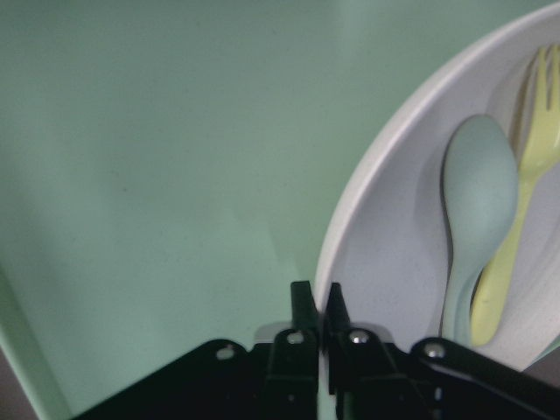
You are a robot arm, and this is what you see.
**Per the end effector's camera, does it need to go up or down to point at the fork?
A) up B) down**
A

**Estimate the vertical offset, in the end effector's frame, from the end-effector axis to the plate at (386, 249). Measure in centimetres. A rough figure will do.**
Up by 2 centimeters

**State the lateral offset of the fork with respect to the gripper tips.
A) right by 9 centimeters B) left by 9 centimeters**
A

